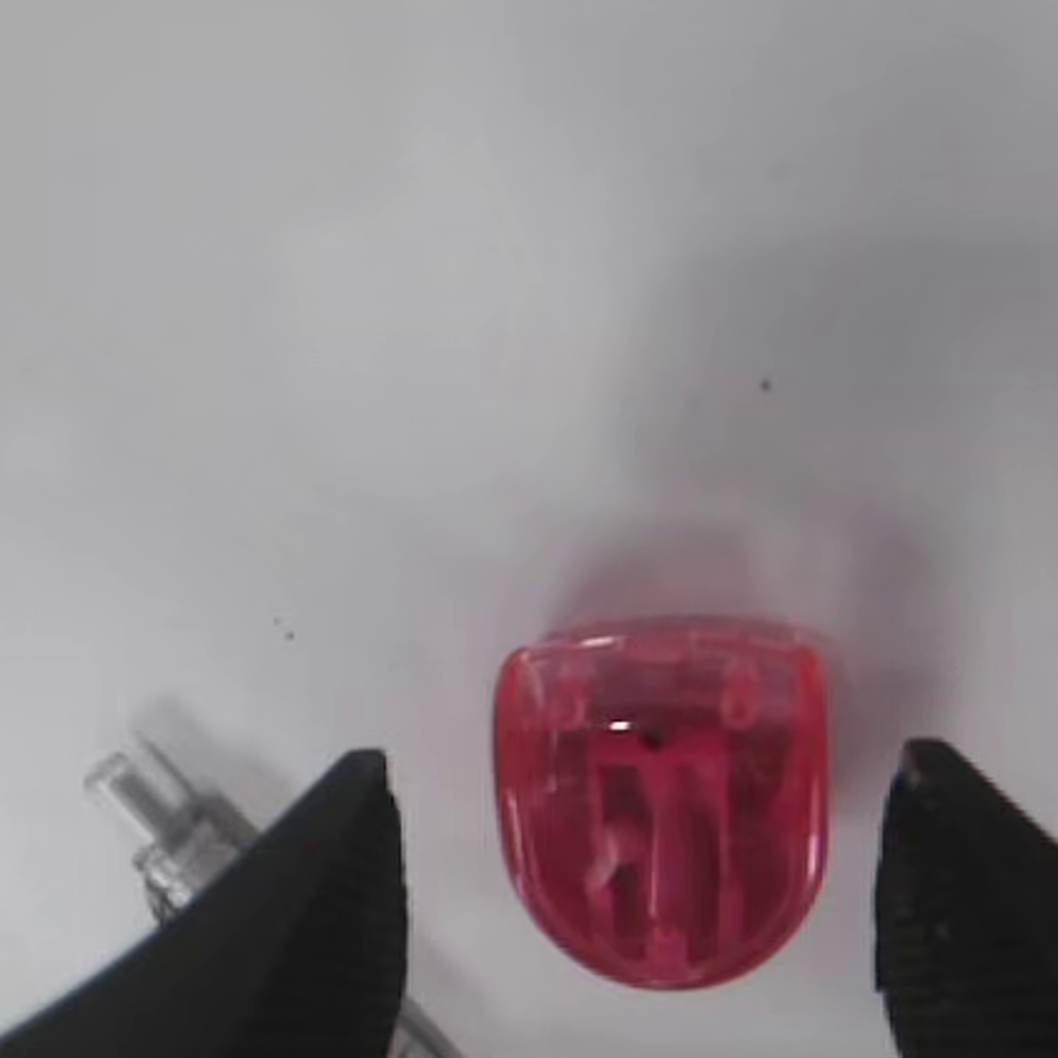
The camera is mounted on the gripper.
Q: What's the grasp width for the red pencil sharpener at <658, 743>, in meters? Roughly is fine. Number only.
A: 0.04
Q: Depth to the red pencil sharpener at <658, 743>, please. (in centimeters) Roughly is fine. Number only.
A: 13
